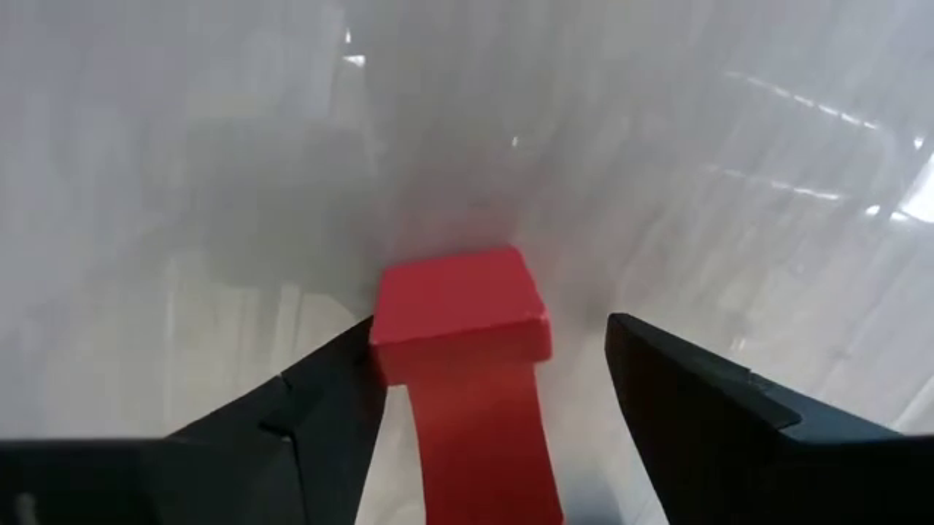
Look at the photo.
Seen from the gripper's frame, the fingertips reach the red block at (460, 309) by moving 11 mm to the left, 19 mm up and 23 mm back.
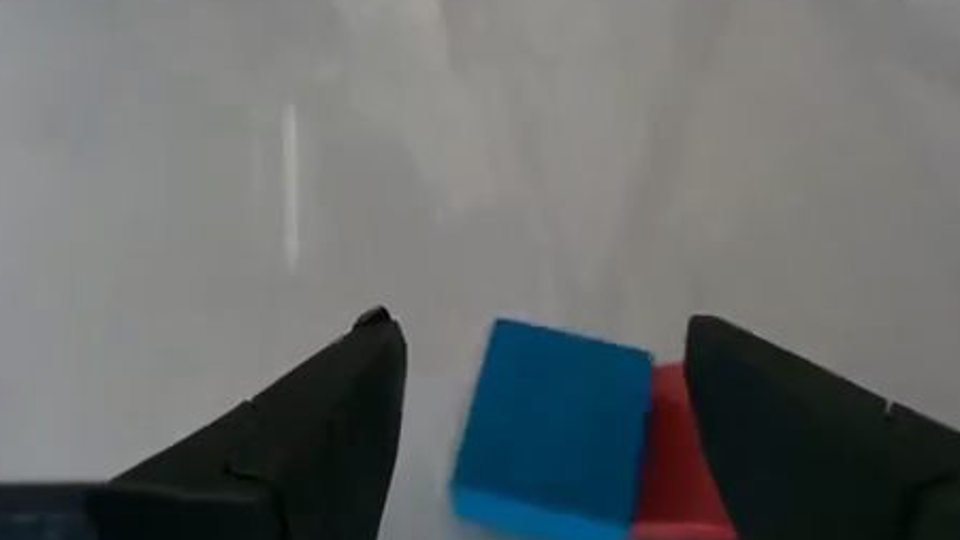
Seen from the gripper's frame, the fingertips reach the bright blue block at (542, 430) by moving 1 mm to the left, 15 mm down and 2 mm back.
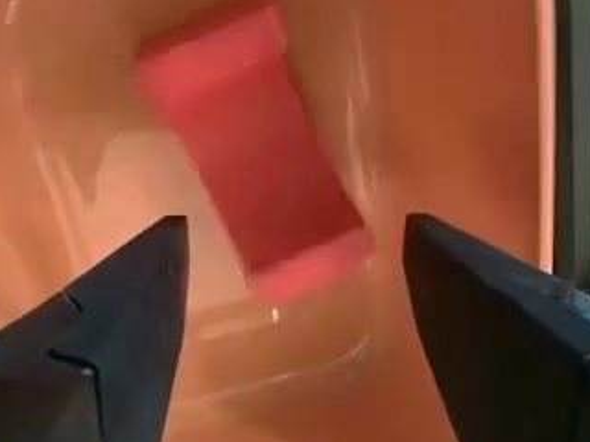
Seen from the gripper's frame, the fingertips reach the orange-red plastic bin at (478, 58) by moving 34 mm to the right, 30 mm up and 22 mm forward.
